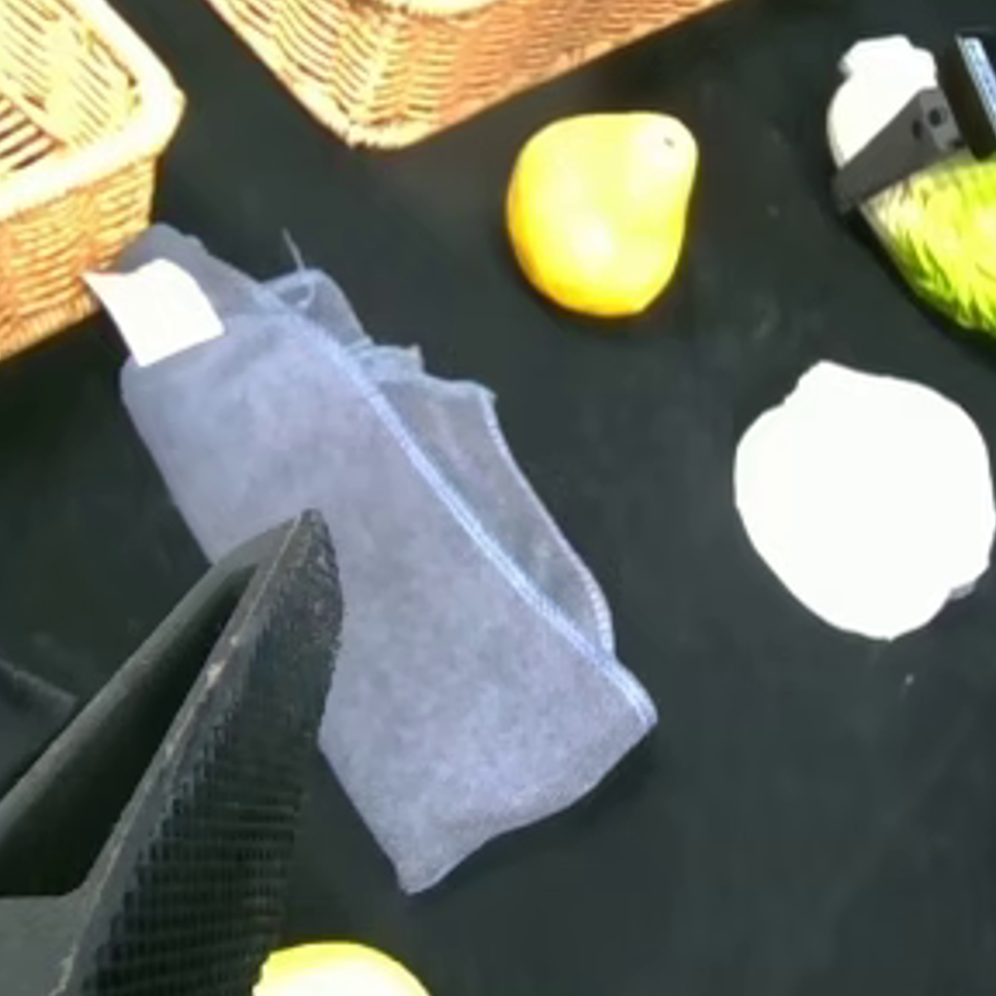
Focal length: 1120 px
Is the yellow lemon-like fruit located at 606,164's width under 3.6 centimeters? No.
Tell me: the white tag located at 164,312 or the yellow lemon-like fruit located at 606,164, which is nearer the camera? white tag
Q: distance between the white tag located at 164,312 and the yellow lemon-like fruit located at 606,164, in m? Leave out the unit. 0.162
